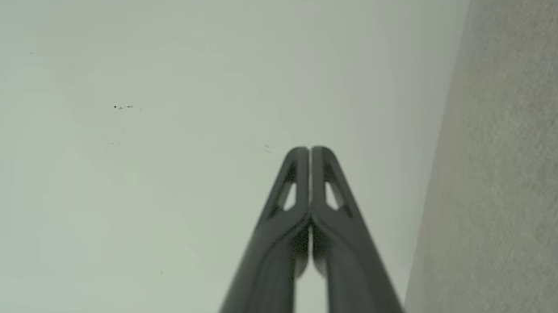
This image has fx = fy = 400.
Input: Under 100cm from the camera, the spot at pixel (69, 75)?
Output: Yes
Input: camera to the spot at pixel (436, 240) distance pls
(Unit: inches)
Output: The camera is 15.8in from the spot at pixel (436, 240).
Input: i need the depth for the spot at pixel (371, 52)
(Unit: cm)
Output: Approximately 56.9cm.
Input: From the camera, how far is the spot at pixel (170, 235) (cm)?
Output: I'd estimate 77.8cm.
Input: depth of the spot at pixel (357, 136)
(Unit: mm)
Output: Looks like 649mm.
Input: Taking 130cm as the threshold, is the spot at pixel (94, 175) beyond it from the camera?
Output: No
